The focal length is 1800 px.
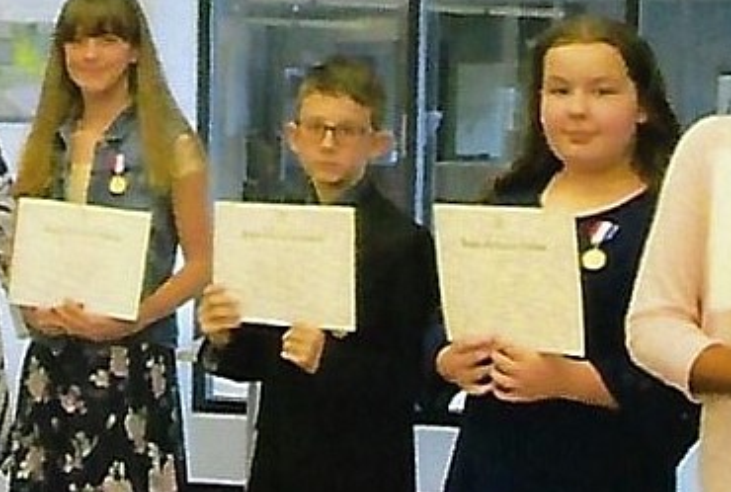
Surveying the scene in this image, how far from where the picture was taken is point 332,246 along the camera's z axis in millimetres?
2684

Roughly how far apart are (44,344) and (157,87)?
0.51 metres

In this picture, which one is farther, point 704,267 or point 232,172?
point 232,172

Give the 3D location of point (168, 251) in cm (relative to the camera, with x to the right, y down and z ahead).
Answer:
(-35, 1, 326)

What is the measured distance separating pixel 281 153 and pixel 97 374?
3.10 m

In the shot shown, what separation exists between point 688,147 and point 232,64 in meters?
4.36

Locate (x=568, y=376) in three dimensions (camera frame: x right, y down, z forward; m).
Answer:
(0.26, 0.17, 2.31)

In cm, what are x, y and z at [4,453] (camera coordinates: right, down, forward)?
(-68, 39, 344)

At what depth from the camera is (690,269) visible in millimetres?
2049

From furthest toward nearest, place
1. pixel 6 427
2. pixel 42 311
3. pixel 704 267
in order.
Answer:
pixel 6 427 → pixel 42 311 → pixel 704 267

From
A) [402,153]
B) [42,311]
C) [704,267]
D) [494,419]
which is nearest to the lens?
[704,267]

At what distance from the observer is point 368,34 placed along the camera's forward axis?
6.27 meters

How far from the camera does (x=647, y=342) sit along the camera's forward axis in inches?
80.0

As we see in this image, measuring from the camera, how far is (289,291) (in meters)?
2.72

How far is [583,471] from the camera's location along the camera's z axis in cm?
237

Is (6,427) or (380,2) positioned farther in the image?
(380,2)

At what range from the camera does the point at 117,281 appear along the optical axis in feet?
10.0

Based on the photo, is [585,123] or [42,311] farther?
[42,311]

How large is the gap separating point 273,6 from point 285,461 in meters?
3.67

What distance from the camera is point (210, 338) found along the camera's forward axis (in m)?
2.87

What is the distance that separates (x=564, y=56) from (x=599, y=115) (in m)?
0.10

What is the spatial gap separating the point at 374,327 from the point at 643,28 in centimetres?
343

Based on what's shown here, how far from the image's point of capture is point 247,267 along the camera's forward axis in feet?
9.09
